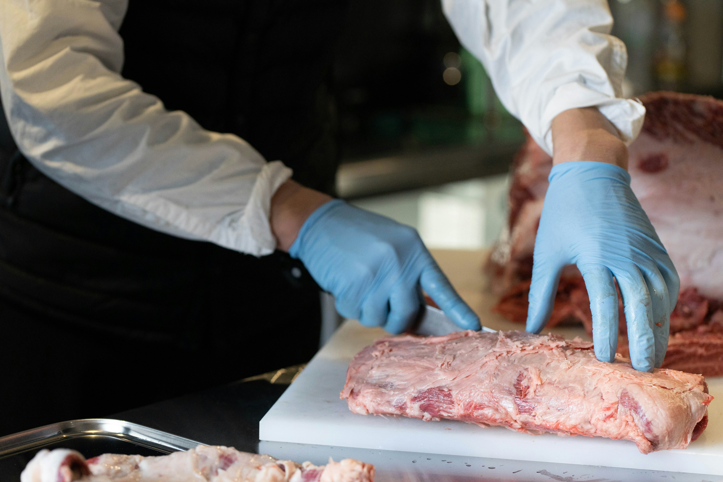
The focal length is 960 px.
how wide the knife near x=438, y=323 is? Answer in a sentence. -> The true width of the knife near x=438, y=323 is 2.8 cm.
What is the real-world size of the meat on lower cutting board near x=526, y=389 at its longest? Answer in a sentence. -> The actual length of the meat on lower cutting board near x=526, y=389 is close to 31.5 cm.
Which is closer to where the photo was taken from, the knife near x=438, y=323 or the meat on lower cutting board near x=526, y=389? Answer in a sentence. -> For the knife near x=438, y=323 versus the meat on lower cutting board near x=526, y=389, closer to the camera is the meat on lower cutting board.
